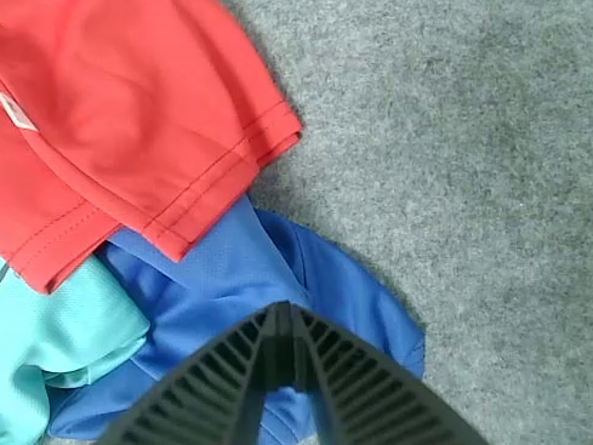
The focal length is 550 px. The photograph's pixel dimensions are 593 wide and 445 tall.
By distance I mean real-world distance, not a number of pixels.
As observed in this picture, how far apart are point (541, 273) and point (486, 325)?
3.7cm

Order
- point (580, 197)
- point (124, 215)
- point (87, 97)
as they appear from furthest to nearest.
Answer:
point (580, 197) > point (87, 97) > point (124, 215)

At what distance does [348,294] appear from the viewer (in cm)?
26.7

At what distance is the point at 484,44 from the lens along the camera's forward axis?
27.4 centimetres

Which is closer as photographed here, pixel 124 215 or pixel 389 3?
pixel 124 215

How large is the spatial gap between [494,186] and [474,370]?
0.093 meters

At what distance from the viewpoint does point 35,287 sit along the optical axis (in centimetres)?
22.2

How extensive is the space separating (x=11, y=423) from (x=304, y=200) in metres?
0.177

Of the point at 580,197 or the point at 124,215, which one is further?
the point at 580,197

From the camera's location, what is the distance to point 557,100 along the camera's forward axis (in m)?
0.266

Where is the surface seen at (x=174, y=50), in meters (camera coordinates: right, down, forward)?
(-0.057, -0.080, 0.258)

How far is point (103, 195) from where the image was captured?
214 mm

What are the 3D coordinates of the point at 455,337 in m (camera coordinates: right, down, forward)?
(0.080, 0.058, 0.272)

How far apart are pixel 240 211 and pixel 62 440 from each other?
6.89 inches

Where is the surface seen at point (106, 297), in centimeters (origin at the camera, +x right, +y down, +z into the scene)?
(-8.2, 3.3, 24.2)

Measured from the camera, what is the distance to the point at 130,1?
0.830 ft

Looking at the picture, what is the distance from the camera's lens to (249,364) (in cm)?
10.7

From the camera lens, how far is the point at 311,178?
0.288m

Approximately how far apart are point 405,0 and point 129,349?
0.228 meters

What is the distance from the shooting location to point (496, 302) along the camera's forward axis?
269 millimetres

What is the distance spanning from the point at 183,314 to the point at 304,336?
17.7 centimetres

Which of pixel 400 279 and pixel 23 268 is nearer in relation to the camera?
pixel 23 268

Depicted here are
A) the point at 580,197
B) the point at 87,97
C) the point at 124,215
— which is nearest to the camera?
the point at 124,215
